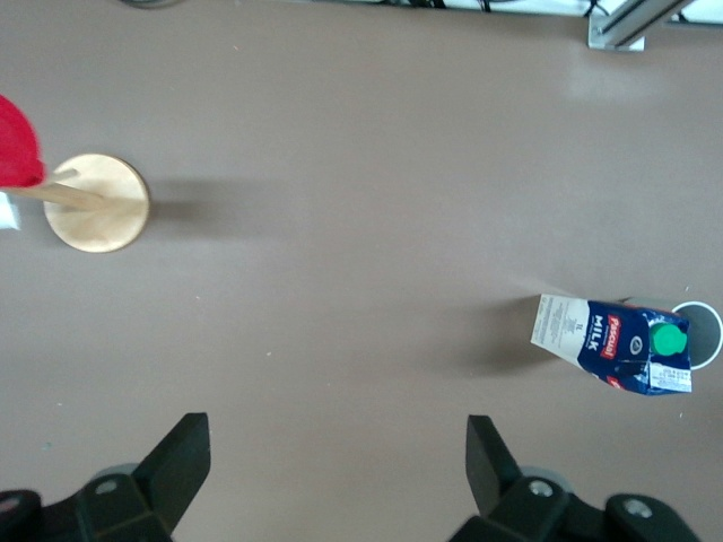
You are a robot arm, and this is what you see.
What direction, left or right, puts the gripper in line with the milk at x=615, y=343? right
Along the approach axis only, how far from the fingertips to the milk at x=615, y=343? Measure in inches. Number only. 11.0
